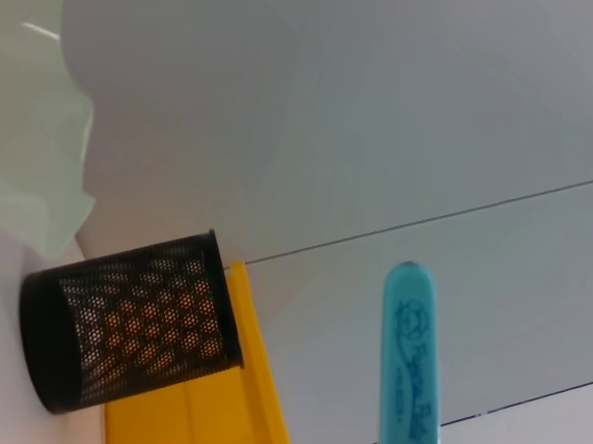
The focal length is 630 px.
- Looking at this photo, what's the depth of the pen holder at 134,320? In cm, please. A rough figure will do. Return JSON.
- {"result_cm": 33}
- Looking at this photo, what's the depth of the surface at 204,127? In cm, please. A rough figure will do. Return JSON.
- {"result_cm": 46}
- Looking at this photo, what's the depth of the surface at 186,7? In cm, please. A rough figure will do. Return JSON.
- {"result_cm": 40}
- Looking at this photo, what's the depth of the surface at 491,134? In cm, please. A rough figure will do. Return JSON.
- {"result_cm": 53}
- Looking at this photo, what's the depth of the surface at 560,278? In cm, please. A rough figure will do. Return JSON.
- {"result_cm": 70}
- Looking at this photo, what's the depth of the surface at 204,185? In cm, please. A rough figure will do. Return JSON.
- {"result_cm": 50}
